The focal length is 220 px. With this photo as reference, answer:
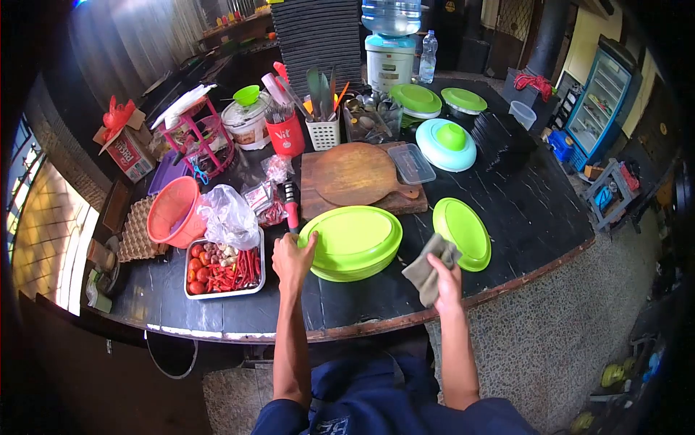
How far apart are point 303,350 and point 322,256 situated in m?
0.208

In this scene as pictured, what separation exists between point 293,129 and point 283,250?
0.460 m

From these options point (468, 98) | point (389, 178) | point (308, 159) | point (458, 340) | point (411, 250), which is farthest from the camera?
point (468, 98)

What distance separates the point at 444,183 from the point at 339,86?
0.482 meters

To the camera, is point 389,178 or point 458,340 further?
point 389,178

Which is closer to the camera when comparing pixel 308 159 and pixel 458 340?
pixel 458 340

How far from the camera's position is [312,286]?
1.837 feet

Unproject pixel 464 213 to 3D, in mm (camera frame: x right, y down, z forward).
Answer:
(338, -8, 595)

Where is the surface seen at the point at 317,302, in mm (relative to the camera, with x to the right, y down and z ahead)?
(-81, 221, 533)

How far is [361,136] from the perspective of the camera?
0.769 metres

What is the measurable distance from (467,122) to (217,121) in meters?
1.080

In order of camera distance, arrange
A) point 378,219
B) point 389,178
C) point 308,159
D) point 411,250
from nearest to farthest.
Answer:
point 378,219 < point 411,250 < point 389,178 < point 308,159

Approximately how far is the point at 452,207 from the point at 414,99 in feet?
1.546

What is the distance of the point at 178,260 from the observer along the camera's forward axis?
0.600 meters

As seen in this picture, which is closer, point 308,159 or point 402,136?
point 308,159

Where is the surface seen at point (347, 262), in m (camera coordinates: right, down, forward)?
(-0.005, 0.101, 0.480)

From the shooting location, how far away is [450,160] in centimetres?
68.4

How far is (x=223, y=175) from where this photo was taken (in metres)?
0.802

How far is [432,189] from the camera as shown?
2.264 ft

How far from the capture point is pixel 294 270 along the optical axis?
0.410 metres

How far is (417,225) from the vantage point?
631mm

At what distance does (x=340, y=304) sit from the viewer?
0.527 m

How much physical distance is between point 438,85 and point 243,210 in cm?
121.4
